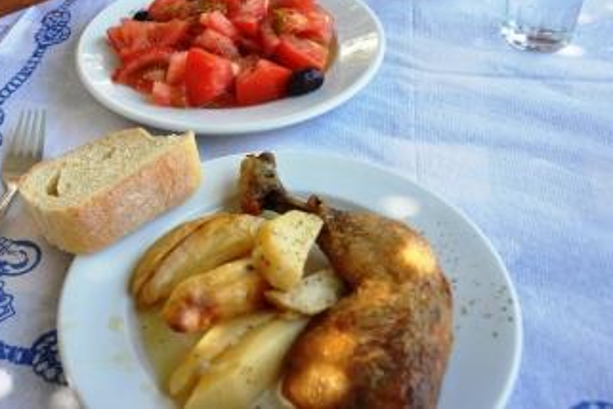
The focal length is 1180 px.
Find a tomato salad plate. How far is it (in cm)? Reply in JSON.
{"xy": [230, 50], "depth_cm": 84.2}
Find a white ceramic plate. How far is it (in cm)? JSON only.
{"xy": [233, 121], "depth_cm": 77.2}
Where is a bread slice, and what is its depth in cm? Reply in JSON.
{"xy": [109, 188], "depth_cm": 68.2}
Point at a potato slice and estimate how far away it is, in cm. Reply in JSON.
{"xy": [201, 253], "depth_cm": 64.1}
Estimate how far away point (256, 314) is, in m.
0.608
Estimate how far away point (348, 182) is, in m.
0.702
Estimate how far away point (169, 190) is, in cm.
69.8
